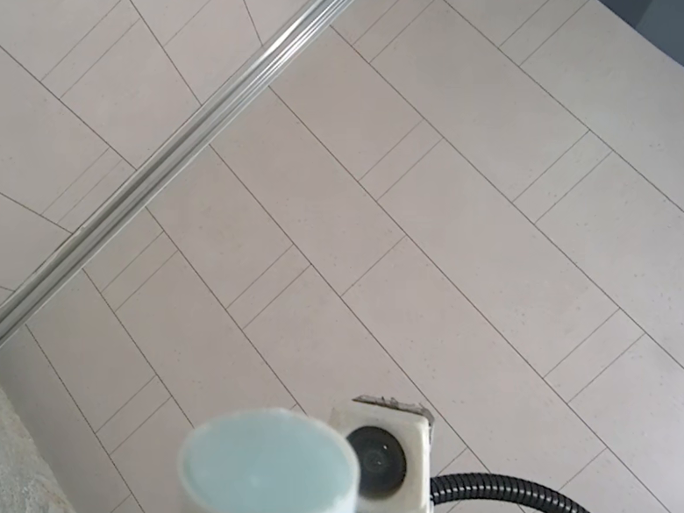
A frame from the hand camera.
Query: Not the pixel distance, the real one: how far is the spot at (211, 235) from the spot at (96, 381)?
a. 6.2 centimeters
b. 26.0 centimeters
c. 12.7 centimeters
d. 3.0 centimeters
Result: b
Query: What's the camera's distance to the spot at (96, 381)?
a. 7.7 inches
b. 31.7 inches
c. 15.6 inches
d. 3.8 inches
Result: b
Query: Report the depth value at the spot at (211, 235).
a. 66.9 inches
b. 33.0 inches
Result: b
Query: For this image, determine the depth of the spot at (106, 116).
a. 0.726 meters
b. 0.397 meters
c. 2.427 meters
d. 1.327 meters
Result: a
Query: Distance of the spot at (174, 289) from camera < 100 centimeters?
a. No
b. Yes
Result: b
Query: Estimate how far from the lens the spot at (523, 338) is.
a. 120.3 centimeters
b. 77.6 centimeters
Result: b
